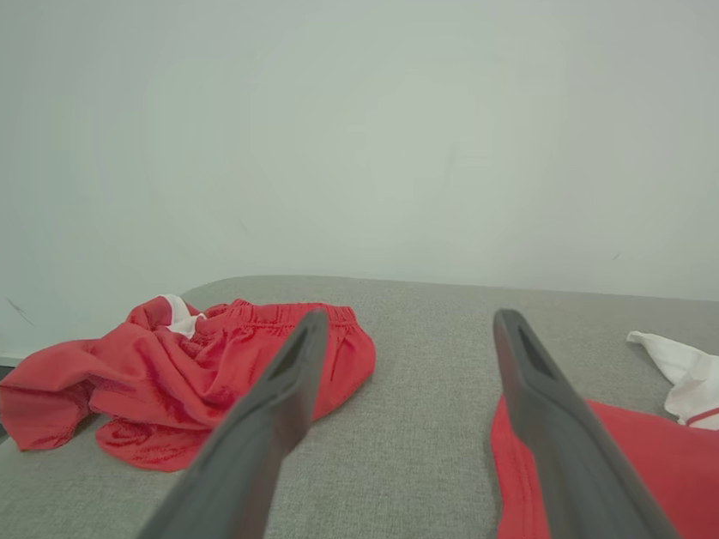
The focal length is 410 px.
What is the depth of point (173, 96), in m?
0.58
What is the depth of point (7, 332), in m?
0.77
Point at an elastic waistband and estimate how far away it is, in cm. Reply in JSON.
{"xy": [280, 314], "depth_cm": 28.9}
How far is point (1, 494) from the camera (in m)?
0.24
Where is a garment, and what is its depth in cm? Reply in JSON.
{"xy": [166, 372], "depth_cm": 26.0}
